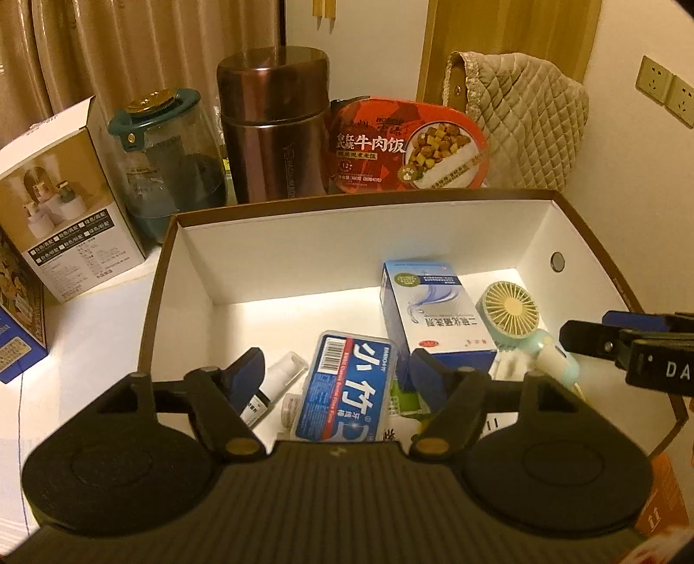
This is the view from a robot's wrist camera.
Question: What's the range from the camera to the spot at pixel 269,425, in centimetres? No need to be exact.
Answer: 23 cm.

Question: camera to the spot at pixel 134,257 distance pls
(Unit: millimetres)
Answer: 321 mm.

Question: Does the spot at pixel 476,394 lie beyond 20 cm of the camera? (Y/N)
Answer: N.

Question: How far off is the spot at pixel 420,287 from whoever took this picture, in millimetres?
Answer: 257 mm.

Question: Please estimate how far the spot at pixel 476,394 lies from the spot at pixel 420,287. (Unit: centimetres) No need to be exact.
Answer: 18 cm.

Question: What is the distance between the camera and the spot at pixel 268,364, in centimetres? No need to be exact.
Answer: 27 cm.

